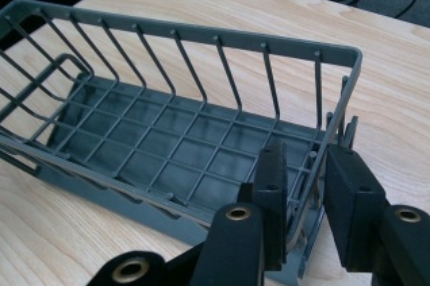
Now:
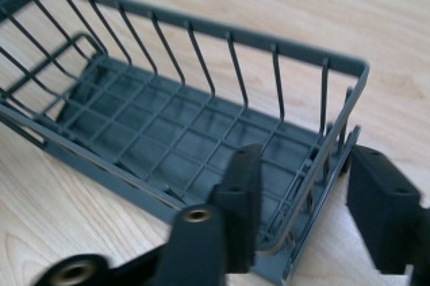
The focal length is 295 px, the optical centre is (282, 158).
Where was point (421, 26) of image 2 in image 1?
out of view
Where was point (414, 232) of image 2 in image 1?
on the gripper
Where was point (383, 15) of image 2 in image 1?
[394, 97]
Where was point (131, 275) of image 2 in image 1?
on the gripper
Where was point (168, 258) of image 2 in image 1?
on the gripper
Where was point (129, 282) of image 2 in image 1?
on the gripper
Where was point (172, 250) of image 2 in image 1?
on the gripper
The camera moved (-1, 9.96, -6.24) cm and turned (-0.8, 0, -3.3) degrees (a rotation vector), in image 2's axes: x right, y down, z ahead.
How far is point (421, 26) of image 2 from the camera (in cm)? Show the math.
Same point in image 1: out of view, so can't triangulate
Depth by eye ~ 28.7 cm
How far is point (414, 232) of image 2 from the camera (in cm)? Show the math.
Same point in image 1: it moves with the camera, so can't triangulate
Depth by eye ~ 7.4 cm
